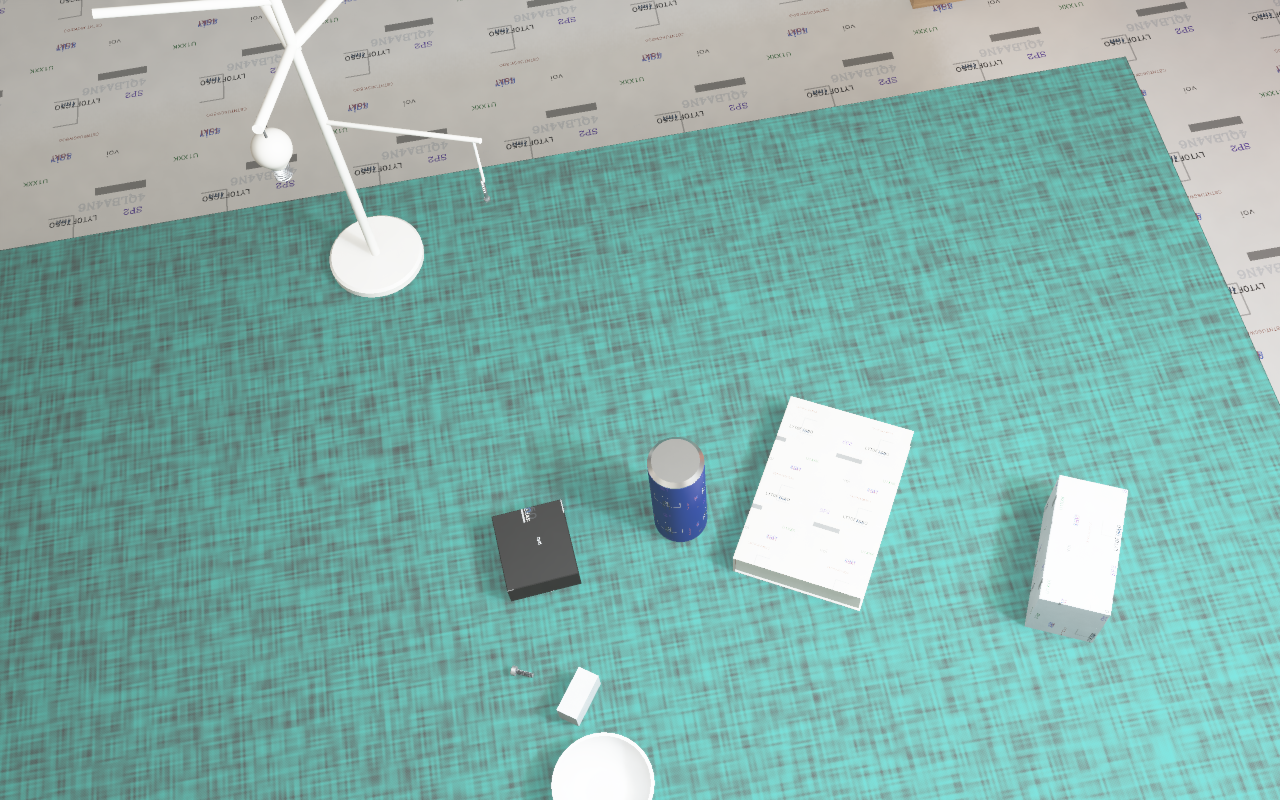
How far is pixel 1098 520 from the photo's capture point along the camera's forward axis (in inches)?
51.12

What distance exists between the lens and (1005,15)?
2540mm

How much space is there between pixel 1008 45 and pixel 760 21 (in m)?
0.45

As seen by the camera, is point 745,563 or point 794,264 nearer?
point 745,563

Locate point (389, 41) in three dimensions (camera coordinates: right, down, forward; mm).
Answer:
(-463, -663, 2603)

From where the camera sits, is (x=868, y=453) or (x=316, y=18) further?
(x=868, y=453)

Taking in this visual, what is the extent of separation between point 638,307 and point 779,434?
23.0 cm

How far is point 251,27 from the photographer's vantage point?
2642 millimetres

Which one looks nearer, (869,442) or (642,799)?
(642,799)

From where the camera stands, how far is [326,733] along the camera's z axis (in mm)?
1327

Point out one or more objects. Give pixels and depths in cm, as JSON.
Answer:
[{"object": "can", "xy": [678, 488], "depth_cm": 128.2}, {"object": "box", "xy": [536, 550], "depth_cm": 137.1}]

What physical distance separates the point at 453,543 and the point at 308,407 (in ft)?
0.76

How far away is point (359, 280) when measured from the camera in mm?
1555

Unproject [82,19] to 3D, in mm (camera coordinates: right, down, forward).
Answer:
(-1061, -724, 2680)

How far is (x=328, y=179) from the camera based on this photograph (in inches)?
96.77

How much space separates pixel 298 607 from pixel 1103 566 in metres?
0.77

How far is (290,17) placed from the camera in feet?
8.69

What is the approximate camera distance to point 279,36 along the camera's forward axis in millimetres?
1286
